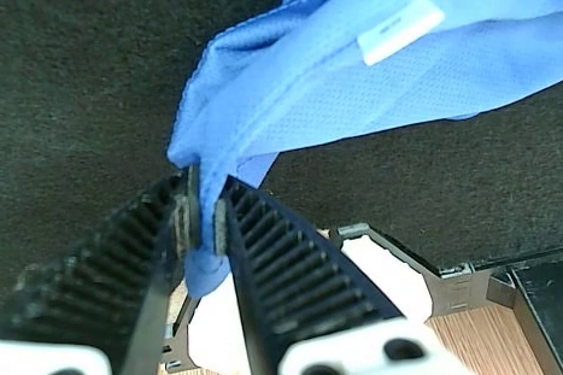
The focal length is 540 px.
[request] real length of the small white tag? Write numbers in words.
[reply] twenty-two millimetres
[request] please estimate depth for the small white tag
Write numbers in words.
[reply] one hundred thirty-eight millimetres
